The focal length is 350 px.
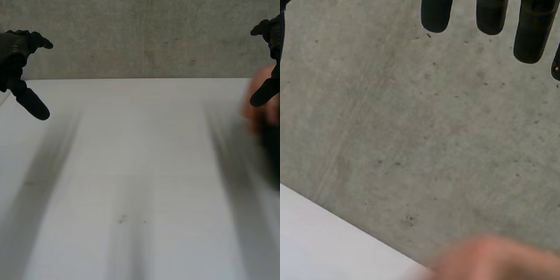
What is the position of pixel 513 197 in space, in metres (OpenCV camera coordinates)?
(0.185, 0.114, 0.674)

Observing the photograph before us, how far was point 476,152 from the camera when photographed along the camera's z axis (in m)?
0.68

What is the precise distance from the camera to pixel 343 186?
746mm

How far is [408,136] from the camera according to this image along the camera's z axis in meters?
0.71

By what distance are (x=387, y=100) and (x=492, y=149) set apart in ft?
0.77

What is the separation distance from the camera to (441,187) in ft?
2.31

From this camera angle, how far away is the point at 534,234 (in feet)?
2.20

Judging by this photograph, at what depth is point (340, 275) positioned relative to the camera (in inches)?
21.83

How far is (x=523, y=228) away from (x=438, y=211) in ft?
0.57

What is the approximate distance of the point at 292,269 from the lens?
0.51 m

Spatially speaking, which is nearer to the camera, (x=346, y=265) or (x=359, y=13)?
(x=346, y=265)

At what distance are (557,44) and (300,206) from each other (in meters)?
0.60

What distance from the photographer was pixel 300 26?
0.74m

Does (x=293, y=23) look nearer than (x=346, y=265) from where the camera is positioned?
No

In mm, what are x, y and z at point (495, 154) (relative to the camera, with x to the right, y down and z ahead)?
(150, 30, 676)

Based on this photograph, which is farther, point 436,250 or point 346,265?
point 436,250

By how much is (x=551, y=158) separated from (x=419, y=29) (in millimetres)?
361

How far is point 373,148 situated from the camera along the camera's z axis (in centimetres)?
72.6

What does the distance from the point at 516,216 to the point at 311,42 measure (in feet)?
1.83

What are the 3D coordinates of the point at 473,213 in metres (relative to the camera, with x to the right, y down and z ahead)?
(0.108, 0.149, 0.693)

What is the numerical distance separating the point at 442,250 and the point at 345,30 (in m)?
0.50
